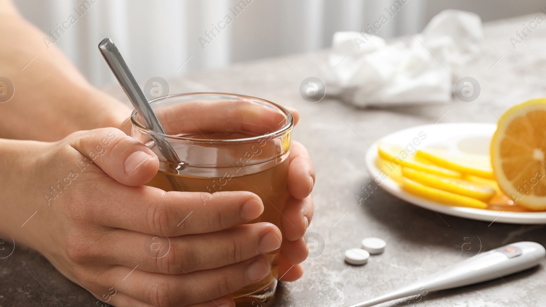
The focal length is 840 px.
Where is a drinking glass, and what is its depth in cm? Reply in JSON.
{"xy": [226, 163], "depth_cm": 37.4}
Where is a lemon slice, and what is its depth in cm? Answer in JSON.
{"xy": [451, 184], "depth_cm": 48.7}
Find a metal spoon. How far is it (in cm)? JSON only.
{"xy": [137, 99], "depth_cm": 38.0}
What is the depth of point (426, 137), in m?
0.587
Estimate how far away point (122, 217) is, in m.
0.381
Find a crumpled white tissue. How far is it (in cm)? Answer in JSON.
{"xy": [403, 62], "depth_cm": 72.5}
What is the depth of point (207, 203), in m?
0.369
